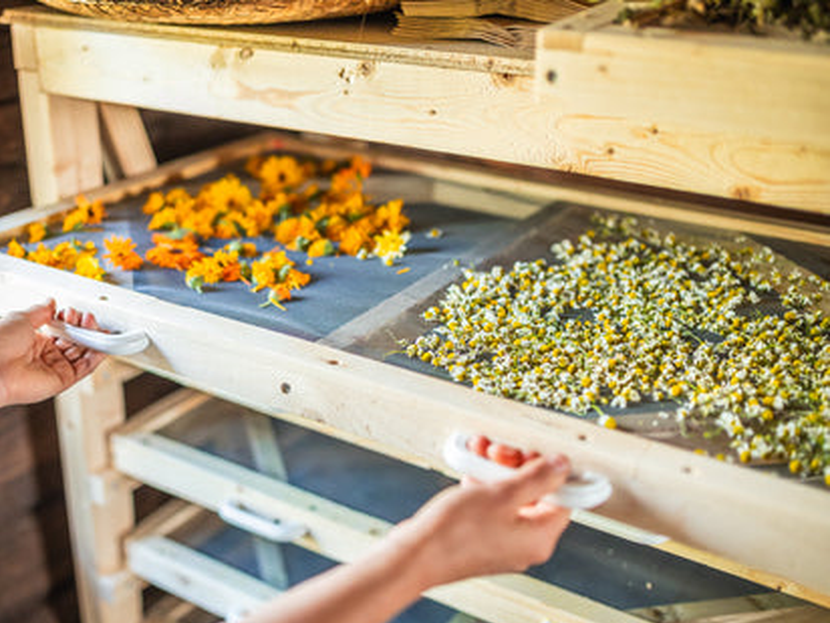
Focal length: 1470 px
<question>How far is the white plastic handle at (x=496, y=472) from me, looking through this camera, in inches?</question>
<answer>46.5 in</answer>
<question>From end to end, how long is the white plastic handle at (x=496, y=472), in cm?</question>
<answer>13.4 cm</answer>
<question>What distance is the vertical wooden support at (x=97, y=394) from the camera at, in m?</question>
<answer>1.721 m</answer>
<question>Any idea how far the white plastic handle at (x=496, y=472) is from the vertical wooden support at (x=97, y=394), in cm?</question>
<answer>66.8 cm</answer>
